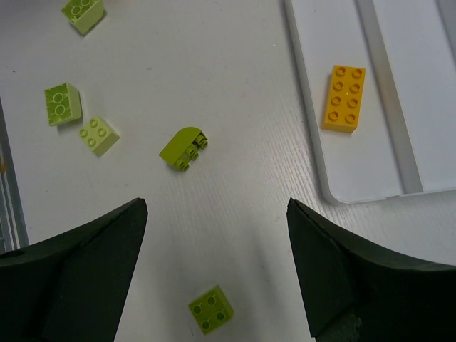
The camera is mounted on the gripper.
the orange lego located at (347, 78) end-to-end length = 6.6 cm
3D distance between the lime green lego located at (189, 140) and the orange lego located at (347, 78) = 17.2 cm
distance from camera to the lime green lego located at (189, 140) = 28.3 cm
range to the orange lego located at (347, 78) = 28.0 cm
